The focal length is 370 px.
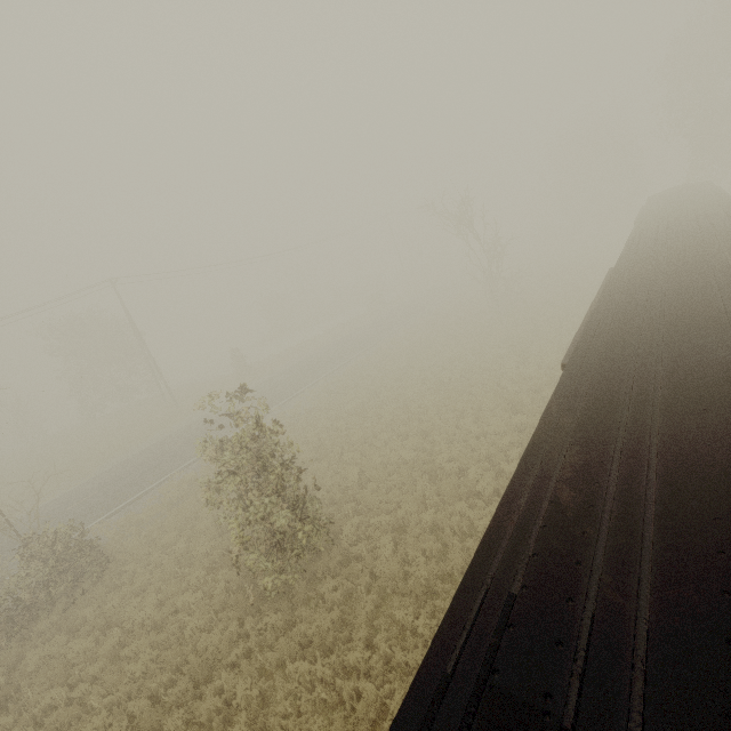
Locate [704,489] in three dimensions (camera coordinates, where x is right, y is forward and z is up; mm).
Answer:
(2863, 3090, -1048)

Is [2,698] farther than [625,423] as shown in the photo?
Yes

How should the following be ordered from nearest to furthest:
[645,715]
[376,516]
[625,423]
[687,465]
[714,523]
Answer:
[645,715] → [714,523] → [687,465] → [625,423] → [376,516]

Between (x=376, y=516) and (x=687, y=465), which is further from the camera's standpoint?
(x=376, y=516)

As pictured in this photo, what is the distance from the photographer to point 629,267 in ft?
35.0

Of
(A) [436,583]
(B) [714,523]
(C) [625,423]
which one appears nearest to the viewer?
(B) [714,523]

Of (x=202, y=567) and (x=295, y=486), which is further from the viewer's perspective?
(x=202, y=567)

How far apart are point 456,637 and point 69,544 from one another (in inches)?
627

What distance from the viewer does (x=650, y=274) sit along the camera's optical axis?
9125 mm

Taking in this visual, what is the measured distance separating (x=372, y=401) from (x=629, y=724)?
62.9 feet

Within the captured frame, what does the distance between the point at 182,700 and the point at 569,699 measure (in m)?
10.5

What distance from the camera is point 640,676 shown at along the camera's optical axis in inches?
82.4

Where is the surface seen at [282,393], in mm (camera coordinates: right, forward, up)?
(-6181, 27281, -2089)

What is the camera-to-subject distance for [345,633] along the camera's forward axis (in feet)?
28.6

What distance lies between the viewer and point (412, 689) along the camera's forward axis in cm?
260

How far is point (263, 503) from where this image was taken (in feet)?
29.4

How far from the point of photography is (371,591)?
9.45m

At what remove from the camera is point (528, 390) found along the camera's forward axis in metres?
16.9

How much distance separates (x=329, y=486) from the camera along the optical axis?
14.9 metres
